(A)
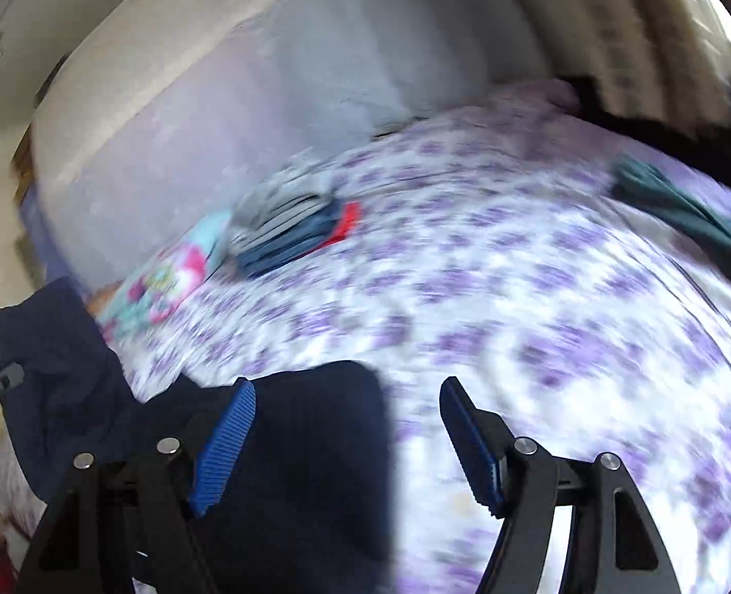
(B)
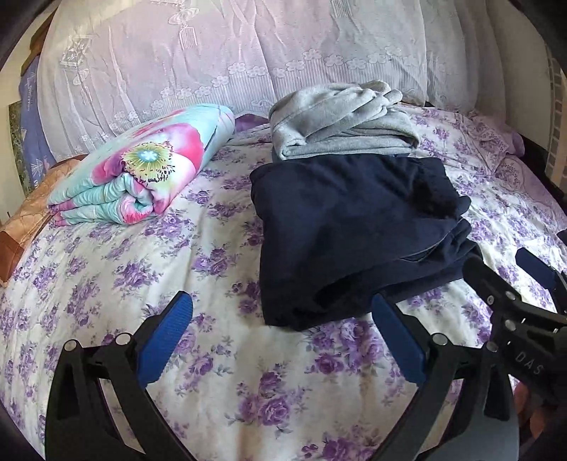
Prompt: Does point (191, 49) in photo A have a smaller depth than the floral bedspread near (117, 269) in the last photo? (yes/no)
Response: no

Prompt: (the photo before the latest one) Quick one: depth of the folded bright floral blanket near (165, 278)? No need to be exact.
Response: about 0.62 m

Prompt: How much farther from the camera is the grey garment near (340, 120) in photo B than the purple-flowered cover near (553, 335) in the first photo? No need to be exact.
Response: 0.09 m

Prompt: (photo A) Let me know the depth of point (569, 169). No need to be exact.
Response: about 0.42 m

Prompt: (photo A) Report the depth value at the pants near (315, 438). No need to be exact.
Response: about 0.18 m

